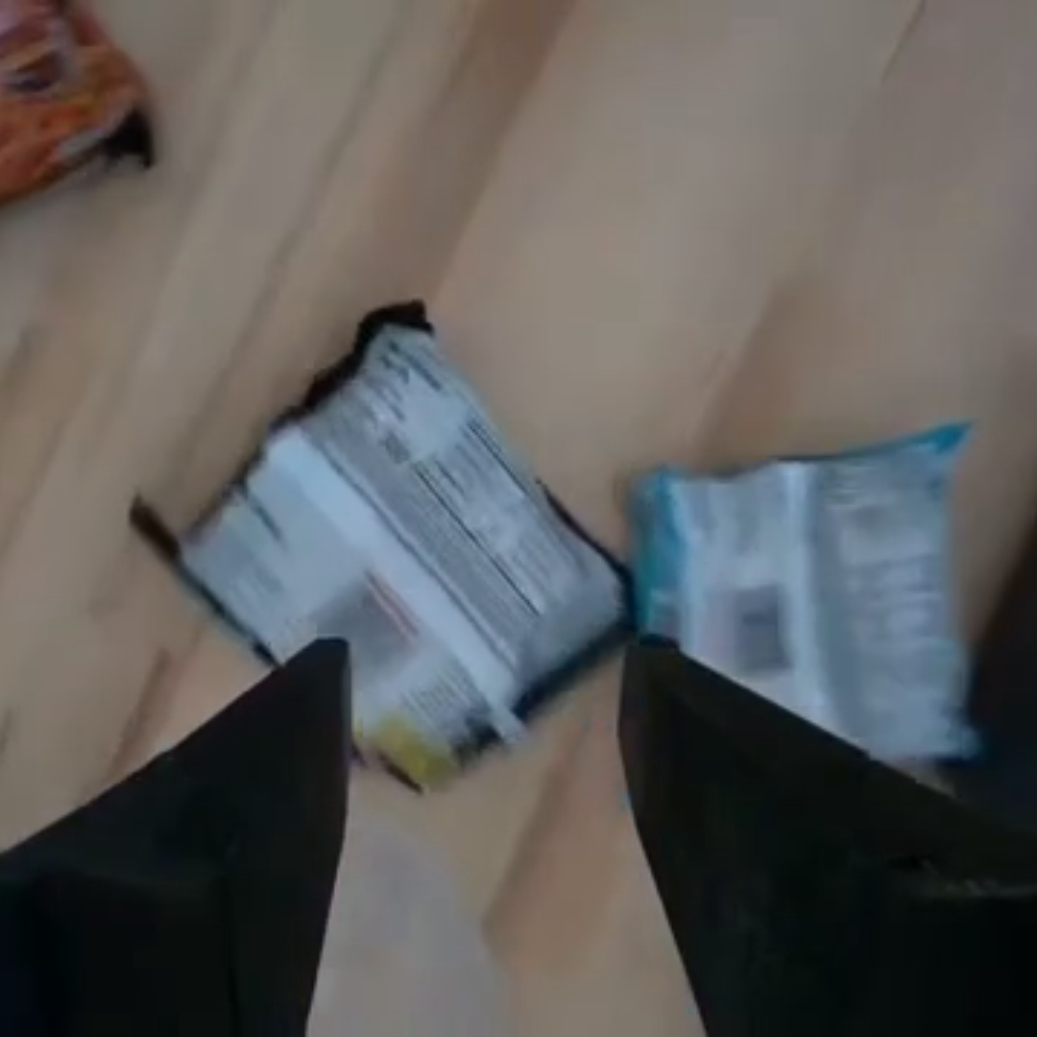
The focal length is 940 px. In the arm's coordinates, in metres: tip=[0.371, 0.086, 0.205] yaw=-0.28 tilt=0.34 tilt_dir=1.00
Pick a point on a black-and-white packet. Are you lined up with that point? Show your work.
Black-and-white packet: at (396, 557)
Going straight down, the gripper lands at: (395, 580)
Gap right in the image ≈ 0.000 m
Gap up in the image ≈ 0.007 m
Image right, in the arm's axes = (cos(yaw), sin(yaw)) = (cos(-0.28), sin(-0.28)) = (0.961, -0.276)
Image up, in the arm's axes = (-sin(yaw), cos(yaw)) = (0.276, 0.961)
Move = gap right * image right + gap up * image up = 0.000 * (0.961, -0.276) + 0.007 * (0.276, 0.961) = (0.002, 0.007) m
Goal = tip + move = (0.371, 0.086) + (0.002, 0.007) = (0.373, 0.093) m
Length of the move = sqrt(0.002^2 + 0.007^2) = 0.007 m
Lined up (within 0.02 m)? 0.007 < 0.02, so yes
